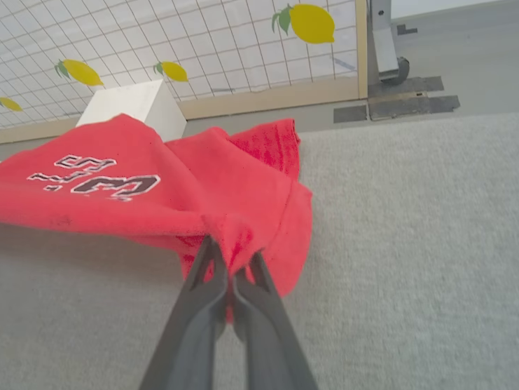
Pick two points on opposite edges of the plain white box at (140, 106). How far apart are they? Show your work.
Real size: about 24.8 cm
Endpoints: (92, 98), (181, 113)
Size in pixels = sqrt((181 - 92)^2 + (113 - 98)^2) = 90 px
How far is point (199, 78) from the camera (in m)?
0.858
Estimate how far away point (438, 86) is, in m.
0.763
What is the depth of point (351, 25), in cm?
67.3
